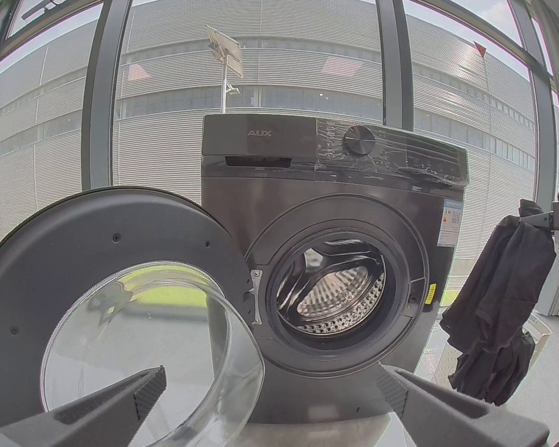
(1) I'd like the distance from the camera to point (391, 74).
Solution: 951 millimeters.
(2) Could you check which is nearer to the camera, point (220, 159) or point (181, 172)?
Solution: Point (220, 159).
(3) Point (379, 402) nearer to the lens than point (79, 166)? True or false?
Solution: True.
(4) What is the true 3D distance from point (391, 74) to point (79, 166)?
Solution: 1636 millimeters.
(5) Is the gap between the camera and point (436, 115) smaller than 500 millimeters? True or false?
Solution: False.
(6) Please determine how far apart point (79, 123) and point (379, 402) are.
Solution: 1794 millimeters.
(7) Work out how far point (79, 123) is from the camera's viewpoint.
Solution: 882 millimeters.
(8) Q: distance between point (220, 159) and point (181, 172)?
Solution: 763 millimeters.
